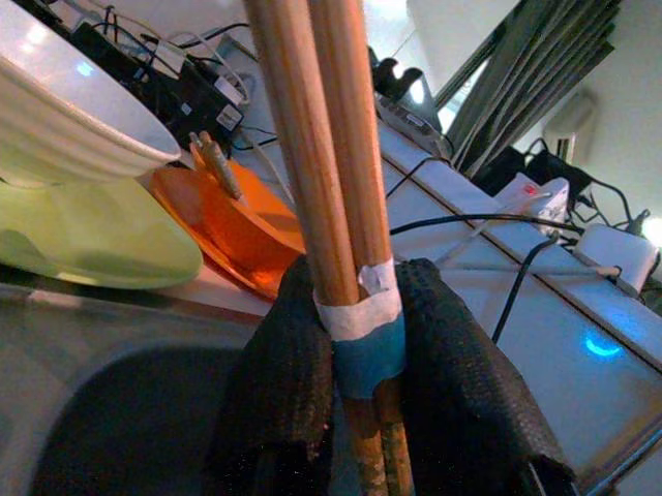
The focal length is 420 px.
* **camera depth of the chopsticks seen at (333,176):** 62 mm
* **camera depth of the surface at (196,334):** 262 mm
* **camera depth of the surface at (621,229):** 423 mm
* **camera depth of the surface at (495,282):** 495 mm
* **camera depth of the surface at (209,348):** 269 mm
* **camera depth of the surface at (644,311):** 408 mm
